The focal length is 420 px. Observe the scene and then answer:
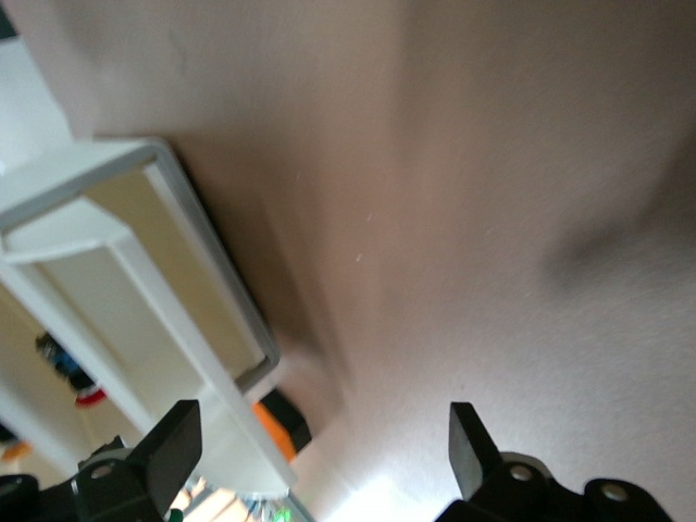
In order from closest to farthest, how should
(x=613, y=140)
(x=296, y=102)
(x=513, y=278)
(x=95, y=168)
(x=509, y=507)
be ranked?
(x=509, y=507)
(x=613, y=140)
(x=513, y=278)
(x=296, y=102)
(x=95, y=168)

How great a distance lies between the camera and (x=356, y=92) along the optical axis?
0.176 metres

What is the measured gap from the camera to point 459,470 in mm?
136

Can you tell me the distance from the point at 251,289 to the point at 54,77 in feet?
1.477

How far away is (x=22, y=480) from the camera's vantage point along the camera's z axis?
10.1 cm

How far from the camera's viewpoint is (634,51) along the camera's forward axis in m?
0.101

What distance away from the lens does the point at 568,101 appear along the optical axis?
11.8cm

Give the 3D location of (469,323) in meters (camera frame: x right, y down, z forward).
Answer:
(0.057, 0.028, 0.204)

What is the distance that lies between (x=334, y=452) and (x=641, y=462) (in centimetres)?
46.2

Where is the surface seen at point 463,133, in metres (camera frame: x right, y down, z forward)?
(0.040, -0.047, 0.148)

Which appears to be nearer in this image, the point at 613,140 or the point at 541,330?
the point at 613,140

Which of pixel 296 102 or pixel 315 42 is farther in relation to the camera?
pixel 296 102

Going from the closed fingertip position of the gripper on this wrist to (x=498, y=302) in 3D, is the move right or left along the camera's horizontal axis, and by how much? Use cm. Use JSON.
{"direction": "right", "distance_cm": 7.4}

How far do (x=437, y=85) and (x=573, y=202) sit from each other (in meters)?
0.060

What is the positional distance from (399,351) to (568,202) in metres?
0.164

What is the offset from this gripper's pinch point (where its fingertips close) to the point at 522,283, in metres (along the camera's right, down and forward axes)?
(0.078, -0.055, 0.001)

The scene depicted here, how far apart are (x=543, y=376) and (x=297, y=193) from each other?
168 millimetres

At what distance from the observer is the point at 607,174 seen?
120mm

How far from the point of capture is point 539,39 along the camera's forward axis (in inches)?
4.49

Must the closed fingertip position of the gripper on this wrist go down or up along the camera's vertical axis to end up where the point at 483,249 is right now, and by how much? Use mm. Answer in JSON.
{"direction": "up", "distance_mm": 69}

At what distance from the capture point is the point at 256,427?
0.378 m

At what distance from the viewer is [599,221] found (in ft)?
0.424

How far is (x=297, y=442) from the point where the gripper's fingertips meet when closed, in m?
0.485

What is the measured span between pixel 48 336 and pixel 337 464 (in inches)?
15.85

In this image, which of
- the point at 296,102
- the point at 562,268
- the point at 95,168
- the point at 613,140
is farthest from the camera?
the point at 95,168

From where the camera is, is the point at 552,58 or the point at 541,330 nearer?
the point at 552,58

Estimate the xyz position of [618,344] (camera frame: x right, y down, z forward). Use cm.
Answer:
(9.5, 2.8, 14.8)
